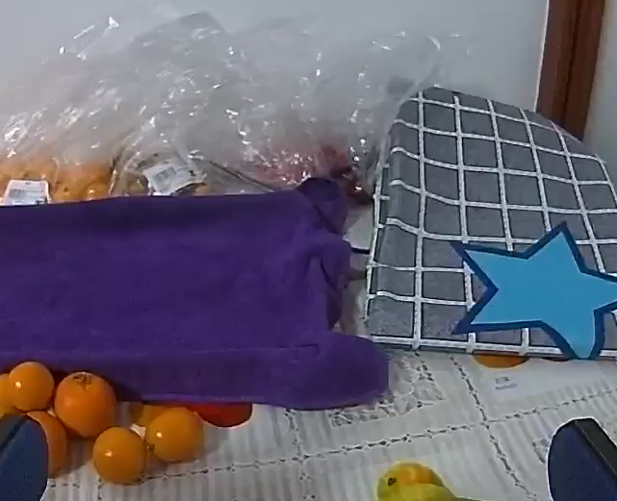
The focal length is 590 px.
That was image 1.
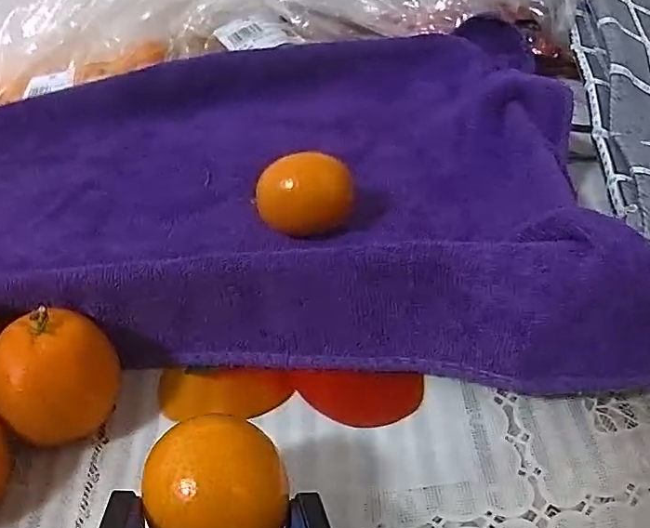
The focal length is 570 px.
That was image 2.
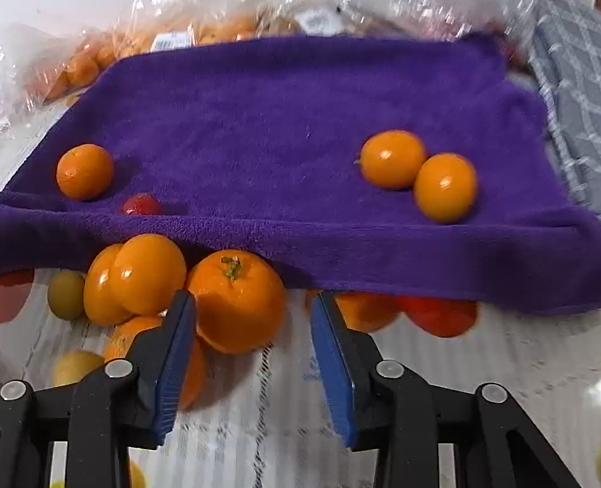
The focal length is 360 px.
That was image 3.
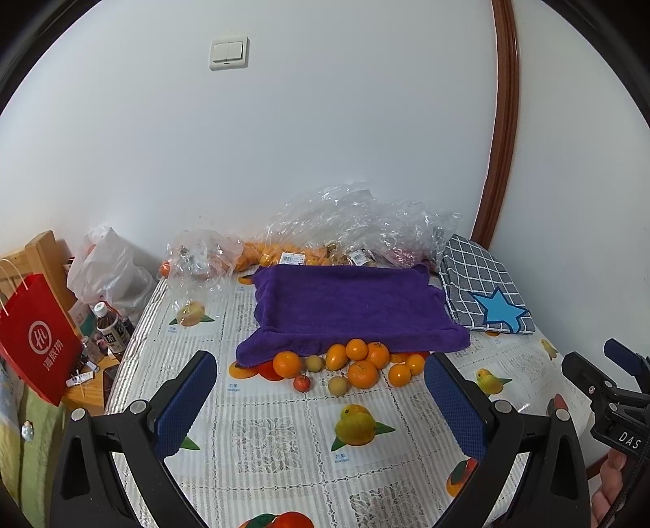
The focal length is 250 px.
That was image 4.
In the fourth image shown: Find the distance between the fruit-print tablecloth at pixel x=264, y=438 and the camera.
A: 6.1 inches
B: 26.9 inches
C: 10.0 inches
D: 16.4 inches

C: 10.0 inches

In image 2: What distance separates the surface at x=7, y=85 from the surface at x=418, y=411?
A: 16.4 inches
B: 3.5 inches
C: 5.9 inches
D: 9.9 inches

A: 16.4 inches

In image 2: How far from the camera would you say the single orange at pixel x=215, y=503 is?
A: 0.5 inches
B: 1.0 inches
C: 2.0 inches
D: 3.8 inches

D: 3.8 inches

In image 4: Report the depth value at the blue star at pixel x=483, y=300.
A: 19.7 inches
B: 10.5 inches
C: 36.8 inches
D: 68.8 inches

A: 19.7 inches

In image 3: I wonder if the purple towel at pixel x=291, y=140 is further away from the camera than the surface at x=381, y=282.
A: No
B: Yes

B: Yes

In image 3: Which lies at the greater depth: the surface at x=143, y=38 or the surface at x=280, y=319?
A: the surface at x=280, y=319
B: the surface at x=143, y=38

B: the surface at x=143, y=38

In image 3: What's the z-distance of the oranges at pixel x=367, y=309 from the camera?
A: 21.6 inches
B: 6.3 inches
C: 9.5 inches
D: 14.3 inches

B: 6.3 inches

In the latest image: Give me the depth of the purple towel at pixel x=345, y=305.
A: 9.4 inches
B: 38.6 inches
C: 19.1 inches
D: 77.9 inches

C: 19.1 inches

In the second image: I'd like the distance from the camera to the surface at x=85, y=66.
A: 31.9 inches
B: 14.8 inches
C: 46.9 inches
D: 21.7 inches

B: 14.8 inches

